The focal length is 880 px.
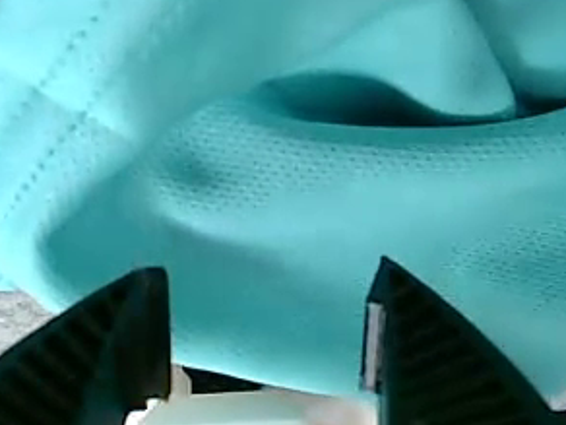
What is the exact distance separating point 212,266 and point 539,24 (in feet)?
0.23

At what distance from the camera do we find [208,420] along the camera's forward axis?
0.22 m

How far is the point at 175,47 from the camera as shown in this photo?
0.12m

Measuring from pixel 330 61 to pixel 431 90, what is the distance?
1.8 centimetres

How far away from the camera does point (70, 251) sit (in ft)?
0.47

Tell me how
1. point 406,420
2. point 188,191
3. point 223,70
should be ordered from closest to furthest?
1. point 406,420
2. point 223,70
3. point 188,191

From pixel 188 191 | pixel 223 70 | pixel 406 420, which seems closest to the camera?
pixel 406 420

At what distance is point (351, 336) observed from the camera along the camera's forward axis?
17.9 centimetres

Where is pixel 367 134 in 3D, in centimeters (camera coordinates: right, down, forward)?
(1.4, -1.3, 14.5)

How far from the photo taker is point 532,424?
9.8cm

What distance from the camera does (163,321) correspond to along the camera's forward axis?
0.419ft

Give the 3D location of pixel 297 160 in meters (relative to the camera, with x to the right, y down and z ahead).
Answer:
(0.002, -0.009, 0.146)

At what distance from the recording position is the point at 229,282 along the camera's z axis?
16.6cm

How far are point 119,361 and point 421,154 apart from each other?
0.205 ft

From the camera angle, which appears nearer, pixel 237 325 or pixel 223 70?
pixel 223 70

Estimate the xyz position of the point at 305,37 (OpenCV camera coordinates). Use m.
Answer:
(0.003, -0.025, 0.123)

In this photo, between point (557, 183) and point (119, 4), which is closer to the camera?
point (119, 4)

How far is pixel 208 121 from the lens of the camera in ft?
0.46

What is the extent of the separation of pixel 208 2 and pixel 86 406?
53 millimetres

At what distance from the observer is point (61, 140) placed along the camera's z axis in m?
0.12

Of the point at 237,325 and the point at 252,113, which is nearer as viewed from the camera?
the point at 252,113

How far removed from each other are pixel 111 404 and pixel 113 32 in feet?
0.16

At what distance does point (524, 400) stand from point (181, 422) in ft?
0.42
